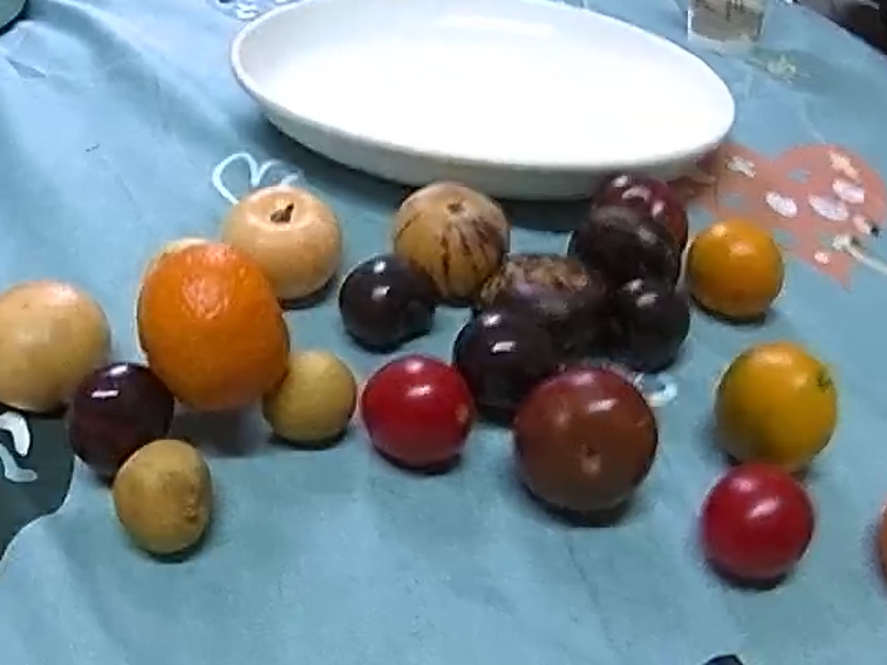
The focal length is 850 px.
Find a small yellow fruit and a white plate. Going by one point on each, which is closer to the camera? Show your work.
Small yellow fruit: pixel (309, 408), depth ~ 24.1 cm
White plate: pixel (492, 91), depth ~ 43.0 cm
Compare the depths: 24.1 < 43.0
Closer: small yellow fruit
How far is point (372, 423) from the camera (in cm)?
23.5
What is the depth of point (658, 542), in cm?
22.1
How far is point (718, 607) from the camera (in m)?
0.203
